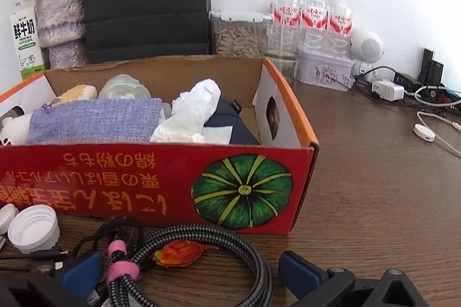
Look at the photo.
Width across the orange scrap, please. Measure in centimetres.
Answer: 1.6 cm
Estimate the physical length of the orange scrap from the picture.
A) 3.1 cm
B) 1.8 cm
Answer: A
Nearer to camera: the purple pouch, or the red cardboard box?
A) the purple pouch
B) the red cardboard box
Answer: B
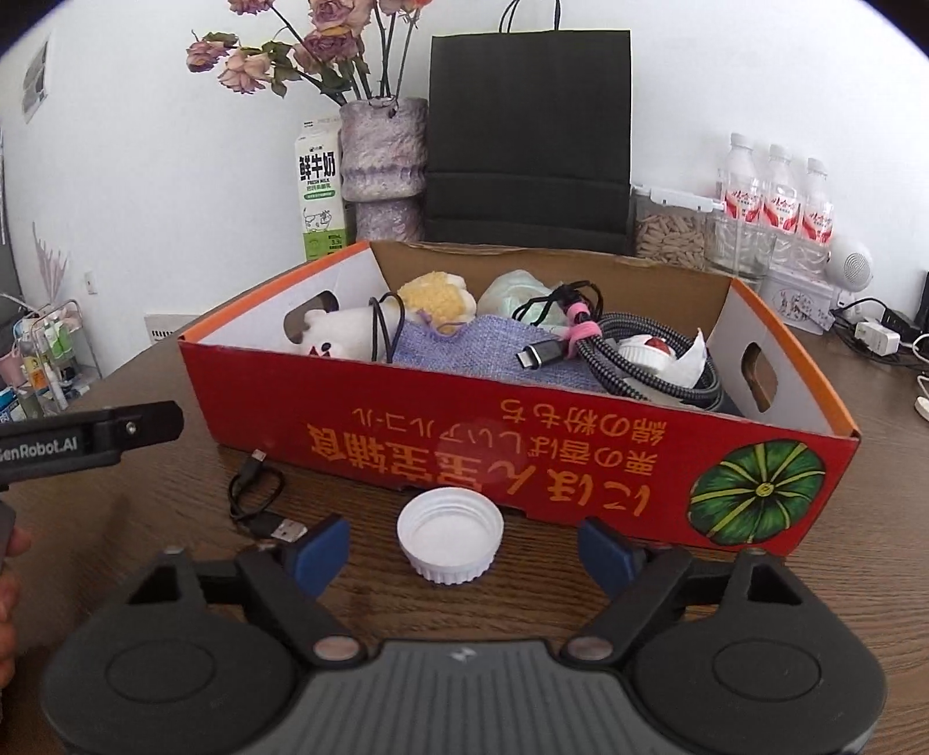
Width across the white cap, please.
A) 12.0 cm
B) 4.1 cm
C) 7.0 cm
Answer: B
